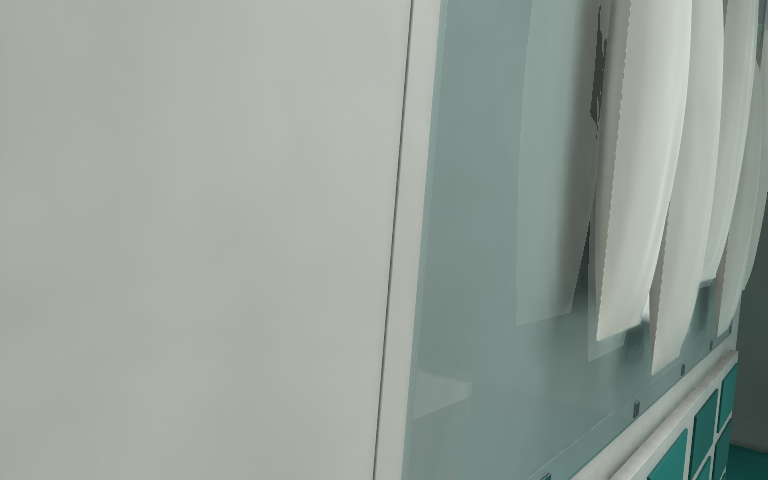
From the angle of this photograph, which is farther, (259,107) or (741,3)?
(741,3)

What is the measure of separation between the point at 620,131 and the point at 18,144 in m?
0.653

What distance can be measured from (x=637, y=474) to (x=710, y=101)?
677 mm

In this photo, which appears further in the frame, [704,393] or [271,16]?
[704,393]

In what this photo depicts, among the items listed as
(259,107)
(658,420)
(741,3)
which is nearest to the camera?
(259,107)

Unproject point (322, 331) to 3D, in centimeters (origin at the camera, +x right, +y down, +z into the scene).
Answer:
(-4.3, 6.3, 41.6)

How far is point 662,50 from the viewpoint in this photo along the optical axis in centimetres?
72.6

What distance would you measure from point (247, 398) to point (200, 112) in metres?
0.171

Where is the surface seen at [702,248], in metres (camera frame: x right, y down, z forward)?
(0.567, 0.015, 1.072)

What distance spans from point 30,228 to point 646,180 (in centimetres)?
67.6

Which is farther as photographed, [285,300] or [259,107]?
[285,300]

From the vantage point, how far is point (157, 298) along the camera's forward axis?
12.22 inches

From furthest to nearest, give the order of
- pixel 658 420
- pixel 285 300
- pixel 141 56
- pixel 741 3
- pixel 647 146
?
pixel 658 420 > pixel 741 3 > pixel 647 146 > pixel 285 300 > pixel 141 56

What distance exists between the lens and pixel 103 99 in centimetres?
27.8

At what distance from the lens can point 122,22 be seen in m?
0.282

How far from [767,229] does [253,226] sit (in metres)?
3.914

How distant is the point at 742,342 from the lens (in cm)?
358.1

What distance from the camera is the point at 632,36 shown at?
2.366 feet

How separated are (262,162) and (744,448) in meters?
4.085

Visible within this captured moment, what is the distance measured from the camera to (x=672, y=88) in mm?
751

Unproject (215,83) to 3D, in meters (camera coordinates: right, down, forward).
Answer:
(-0.091, -0.085, 0.327)

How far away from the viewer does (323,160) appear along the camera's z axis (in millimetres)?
401

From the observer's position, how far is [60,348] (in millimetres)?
273
